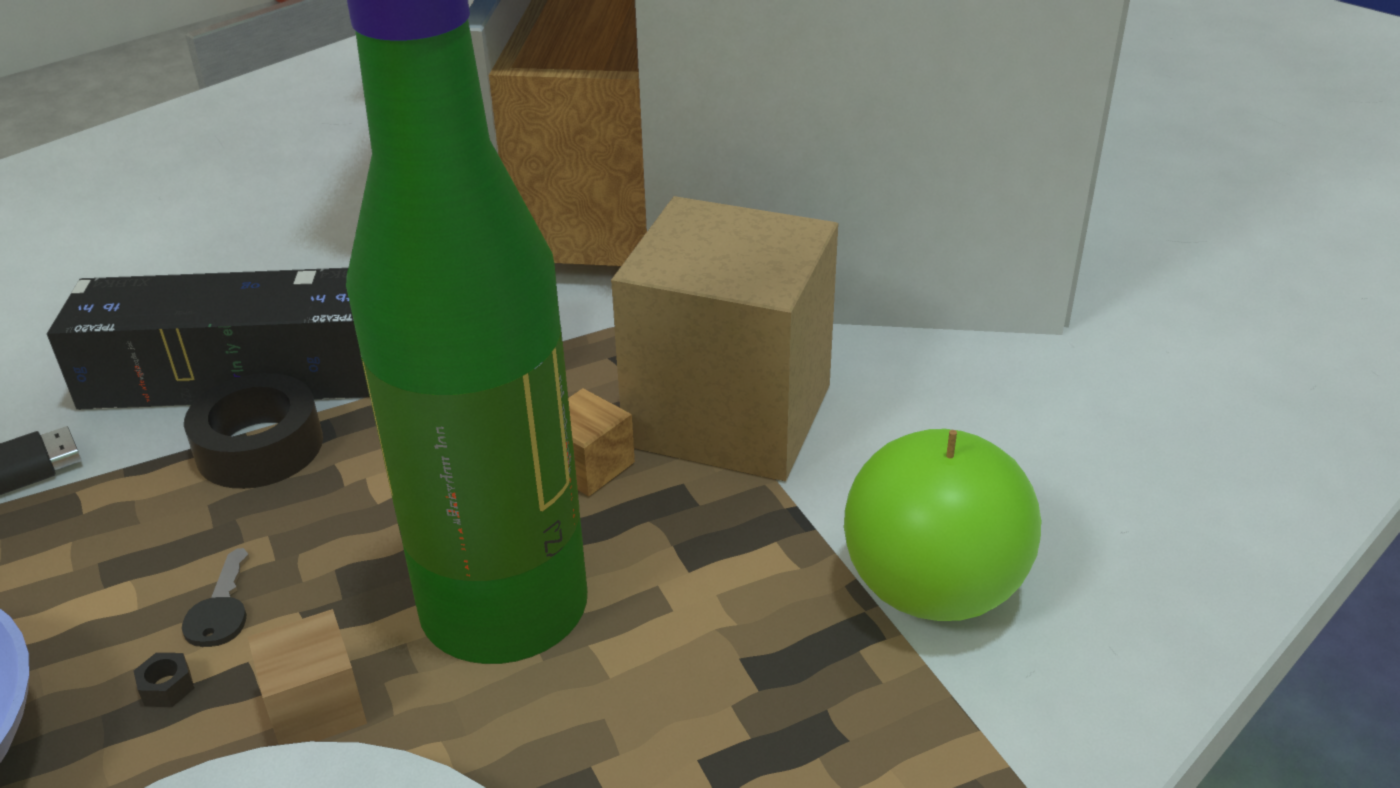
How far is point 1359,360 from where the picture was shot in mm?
569

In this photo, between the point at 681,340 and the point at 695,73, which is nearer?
the point at 681,340

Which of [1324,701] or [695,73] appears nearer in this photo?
[695,73]

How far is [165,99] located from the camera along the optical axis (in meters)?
2.998

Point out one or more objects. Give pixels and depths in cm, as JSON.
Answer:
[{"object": "key", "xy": [218, 608], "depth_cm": 46.1}, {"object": "block", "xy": [599, 440], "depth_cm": 49.7}]

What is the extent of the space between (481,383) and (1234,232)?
1.445 ft

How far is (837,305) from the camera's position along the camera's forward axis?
1.941 feet

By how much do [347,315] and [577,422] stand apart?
11.2 centimetres

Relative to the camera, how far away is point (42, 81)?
3.089 m

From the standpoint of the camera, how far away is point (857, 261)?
576 mm

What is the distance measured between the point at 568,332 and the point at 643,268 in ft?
0.388

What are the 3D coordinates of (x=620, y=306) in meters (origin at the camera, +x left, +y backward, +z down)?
(0.030, -0.488, -0.033)

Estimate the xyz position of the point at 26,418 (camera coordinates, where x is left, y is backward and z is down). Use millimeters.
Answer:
(284, -554, 10)

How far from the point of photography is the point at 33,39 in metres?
3.122

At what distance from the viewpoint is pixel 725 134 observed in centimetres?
54.6

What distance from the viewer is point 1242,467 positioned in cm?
51.5

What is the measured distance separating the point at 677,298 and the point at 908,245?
13.8 centimetres

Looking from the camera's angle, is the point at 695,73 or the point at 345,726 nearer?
the point at 345,726
